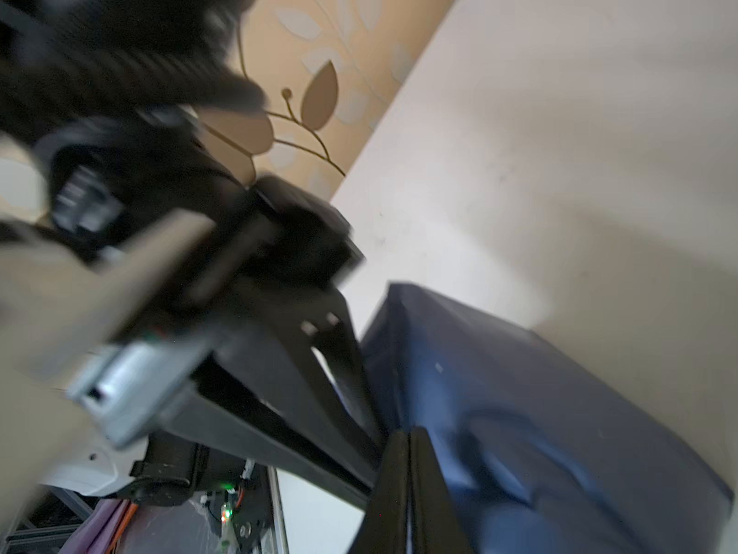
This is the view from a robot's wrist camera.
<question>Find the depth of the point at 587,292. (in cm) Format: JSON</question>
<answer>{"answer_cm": 20.7}</answer>
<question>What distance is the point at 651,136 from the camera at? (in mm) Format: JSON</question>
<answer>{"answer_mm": 208}</answer>
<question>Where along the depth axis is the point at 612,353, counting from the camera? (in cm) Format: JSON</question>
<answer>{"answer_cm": 18.5}</answer>
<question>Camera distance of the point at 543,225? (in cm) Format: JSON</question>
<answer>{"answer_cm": 25.1}</answer>
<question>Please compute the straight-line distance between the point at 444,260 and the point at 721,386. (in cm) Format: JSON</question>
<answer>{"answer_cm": 21.8}</answer>
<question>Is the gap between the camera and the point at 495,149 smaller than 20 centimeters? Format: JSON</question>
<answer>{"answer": false}</answer>
